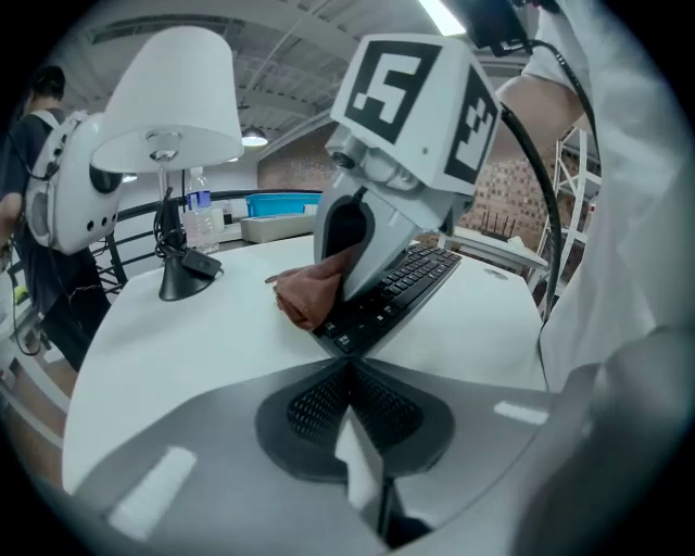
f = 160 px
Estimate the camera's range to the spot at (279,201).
about 68.0 cm
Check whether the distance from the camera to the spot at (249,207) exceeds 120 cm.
no
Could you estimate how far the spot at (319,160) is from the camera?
about 283.5 cm
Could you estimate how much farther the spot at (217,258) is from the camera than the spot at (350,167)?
about 20.1 cm
